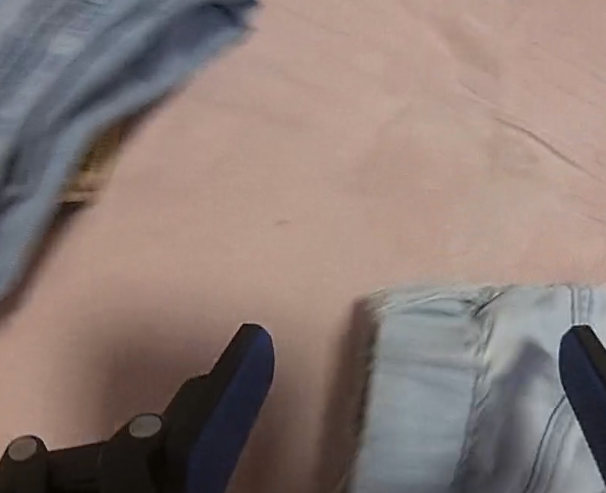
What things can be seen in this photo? Two blue denim items, part of a tan object under one of them, a pinkish cloth surface and the gripper's dark fingers are in view.
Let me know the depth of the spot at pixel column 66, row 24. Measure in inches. roughly 6.4 inches
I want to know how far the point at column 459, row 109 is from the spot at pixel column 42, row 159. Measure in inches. roughly 8.0 inches
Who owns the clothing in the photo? The photo can't show who owns it, so I can't tell.
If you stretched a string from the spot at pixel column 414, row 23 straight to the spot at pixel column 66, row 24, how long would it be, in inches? roughly 8.0 inches
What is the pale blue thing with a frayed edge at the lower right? It looks like a piece of folded denim clothing.
